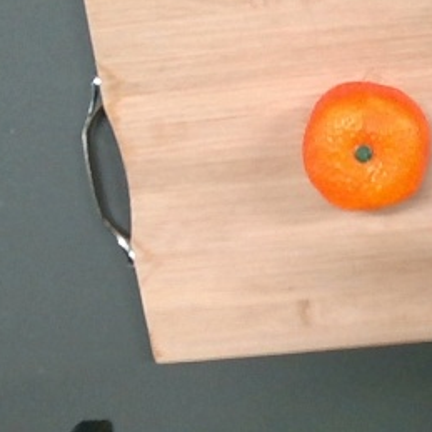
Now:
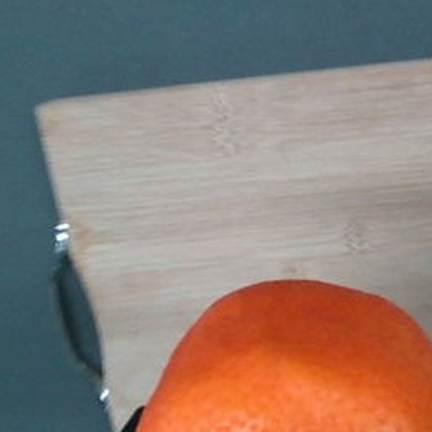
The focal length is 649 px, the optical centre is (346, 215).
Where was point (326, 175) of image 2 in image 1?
[345, 27]
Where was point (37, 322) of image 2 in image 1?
[67, 182]
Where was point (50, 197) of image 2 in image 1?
[89, 50]
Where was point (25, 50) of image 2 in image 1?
out of view
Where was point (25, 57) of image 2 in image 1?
out of view
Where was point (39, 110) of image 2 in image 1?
out of view
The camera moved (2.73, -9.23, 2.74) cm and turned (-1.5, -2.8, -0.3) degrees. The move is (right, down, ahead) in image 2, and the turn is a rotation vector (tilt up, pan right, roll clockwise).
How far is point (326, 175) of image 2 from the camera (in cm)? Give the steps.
Same point in image 1: (345, 27)
Lens distortion: small
Without the rotation = (345, 27) rotated by (1.5, 2.8, 0.3) degrees = (378, 8)
Shift in y = 8 − 175 = -167 px
Pixels from centre = 8 − 215 = -207 px
Depth = (focal length × move down − pixels from centre × move ahead) / shift = (649 × (-9.23) − (-207) × 2.74) / (-167) = (-5990.27 − (-567.18)) / (-167) = -5423.09 / (-167) = 32.5 cm
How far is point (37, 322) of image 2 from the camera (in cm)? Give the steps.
Same point in image 1: (67, 182)
Lens distortion: small
Without the rotation = (67, 182) rotated by (1.5, 2.8, 0.3) degrees = (104, 164)
Shift in y = 164 − 322 = -158 px
Pixels from centre = 164 − 215 = -51 px
Depth = (focal length × move down − pixels from centre × move ahead) / shift = (649 × (-9.23) − (-51) × 2.74) / (-158) = (-5990.27 − (-139.74)) / (-158) = -5850.53 / (-158) = 37.0 cm
